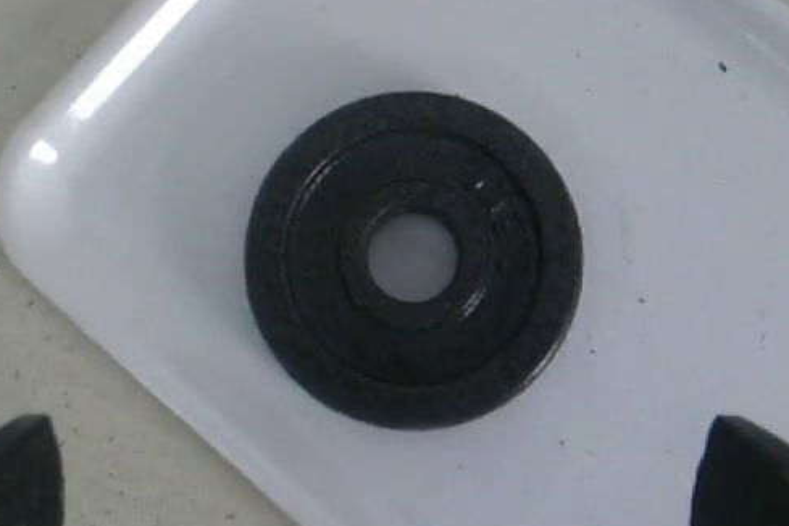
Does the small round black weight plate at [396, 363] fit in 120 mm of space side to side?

Yes.

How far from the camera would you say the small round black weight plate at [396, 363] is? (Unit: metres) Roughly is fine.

About 0.22 m.

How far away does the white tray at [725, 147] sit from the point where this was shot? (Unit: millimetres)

236 mm, roughly.

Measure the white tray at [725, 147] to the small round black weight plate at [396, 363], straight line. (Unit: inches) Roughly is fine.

The distance is about 5 in.

